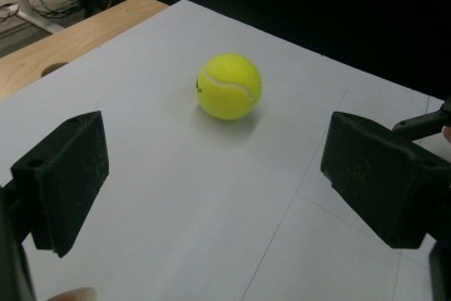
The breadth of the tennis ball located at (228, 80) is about 61 millimetres.
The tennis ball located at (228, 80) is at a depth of 247 millimetres.
